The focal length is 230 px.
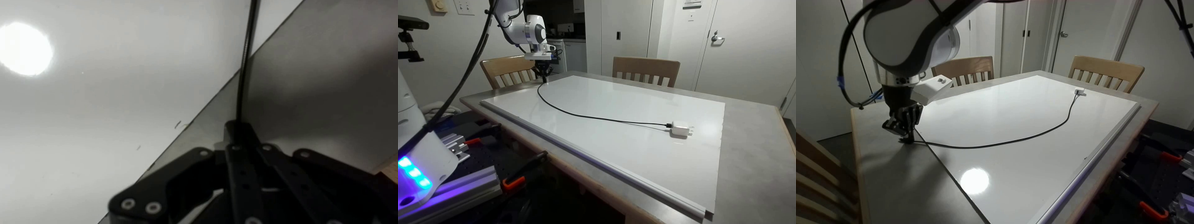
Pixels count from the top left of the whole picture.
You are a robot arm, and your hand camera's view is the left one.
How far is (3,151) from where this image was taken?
0.593 feet

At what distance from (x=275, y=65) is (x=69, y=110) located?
0.153 metres

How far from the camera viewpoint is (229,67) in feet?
0.520

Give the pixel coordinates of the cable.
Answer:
[245, 61]

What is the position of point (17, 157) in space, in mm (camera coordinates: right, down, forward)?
(-146, 35, 184)

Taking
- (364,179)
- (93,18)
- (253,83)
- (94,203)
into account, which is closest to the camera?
(364,179)

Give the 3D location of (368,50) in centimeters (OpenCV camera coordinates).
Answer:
(11.6, -4.3, 15.8)

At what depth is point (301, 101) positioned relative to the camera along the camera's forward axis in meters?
0.172

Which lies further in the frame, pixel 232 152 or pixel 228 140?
pixel 228 140

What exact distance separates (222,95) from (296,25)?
2.64 inches

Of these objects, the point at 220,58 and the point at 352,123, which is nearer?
the point at 220,58

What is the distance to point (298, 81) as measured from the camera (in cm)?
16.6

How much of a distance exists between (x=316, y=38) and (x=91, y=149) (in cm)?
18.6

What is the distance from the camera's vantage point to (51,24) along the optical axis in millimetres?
143

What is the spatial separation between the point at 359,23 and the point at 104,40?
16.7cm

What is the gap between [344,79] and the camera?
0.166 m

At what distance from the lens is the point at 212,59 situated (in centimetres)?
15.6

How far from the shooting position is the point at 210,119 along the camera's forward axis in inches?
6.96
